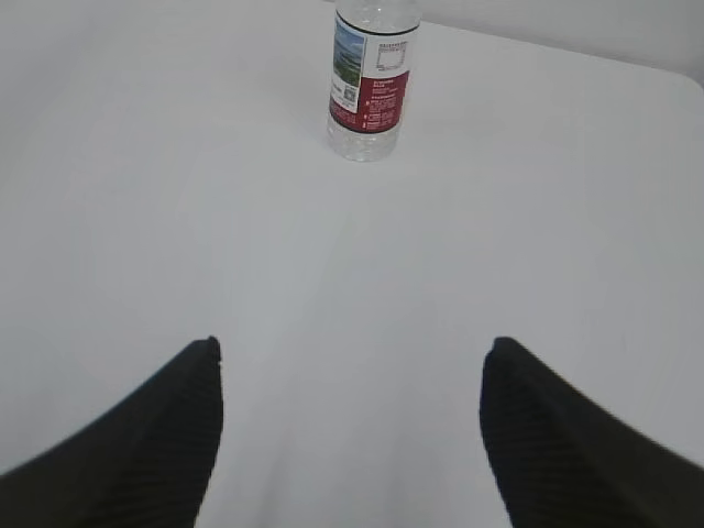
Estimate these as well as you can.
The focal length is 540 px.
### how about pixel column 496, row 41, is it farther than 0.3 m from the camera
yep

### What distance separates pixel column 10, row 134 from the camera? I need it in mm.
Roughly 453 mm from the viewpoint.

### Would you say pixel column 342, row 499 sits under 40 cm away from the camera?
yep

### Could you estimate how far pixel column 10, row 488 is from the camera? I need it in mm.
Roughly 67 mm.

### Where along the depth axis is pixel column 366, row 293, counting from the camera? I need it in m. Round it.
The depth is 0.38 m.

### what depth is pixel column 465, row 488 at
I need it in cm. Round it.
Maybe 30 cm.

